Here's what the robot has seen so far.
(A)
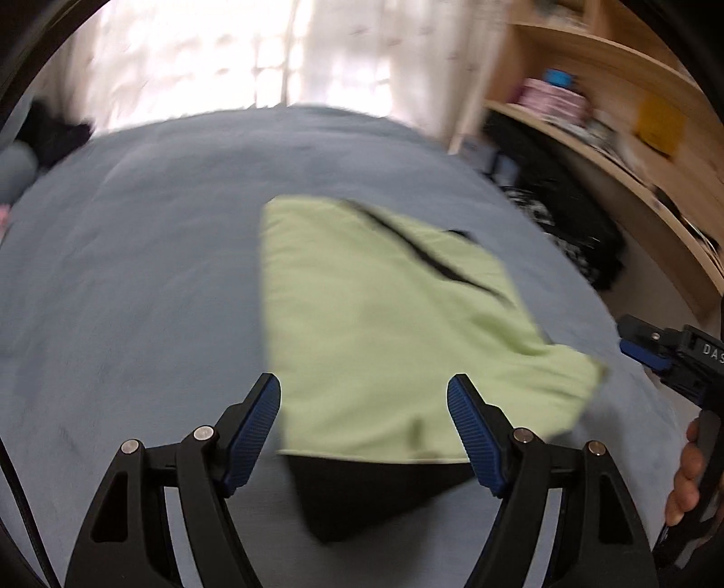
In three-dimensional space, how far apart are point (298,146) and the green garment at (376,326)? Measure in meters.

0.520 m

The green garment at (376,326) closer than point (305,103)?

yes

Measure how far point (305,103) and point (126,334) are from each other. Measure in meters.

1.120 m

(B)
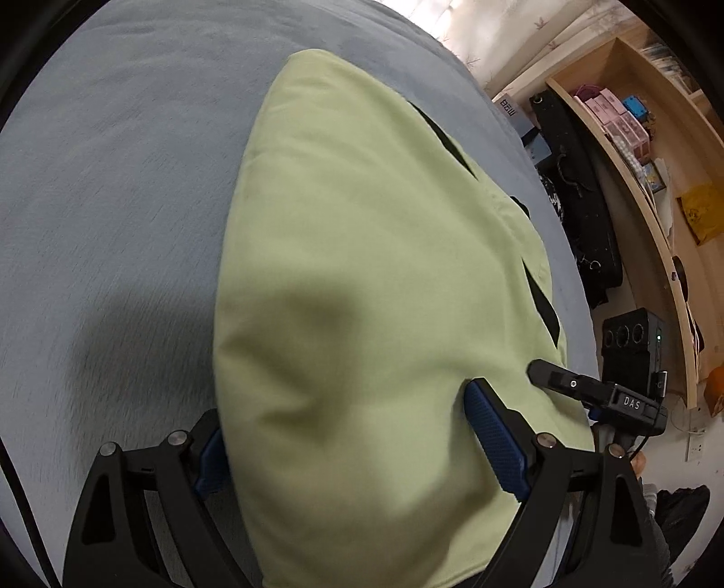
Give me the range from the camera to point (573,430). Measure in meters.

0.178 m

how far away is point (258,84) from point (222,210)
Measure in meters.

0.121 m

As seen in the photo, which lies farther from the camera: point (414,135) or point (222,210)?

point (414,135)

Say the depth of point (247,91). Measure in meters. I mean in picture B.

0.134 m

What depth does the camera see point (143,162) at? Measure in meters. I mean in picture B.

0.088 m

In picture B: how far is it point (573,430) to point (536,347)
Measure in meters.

0.100 m

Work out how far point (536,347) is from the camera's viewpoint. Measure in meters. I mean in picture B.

0.178 m

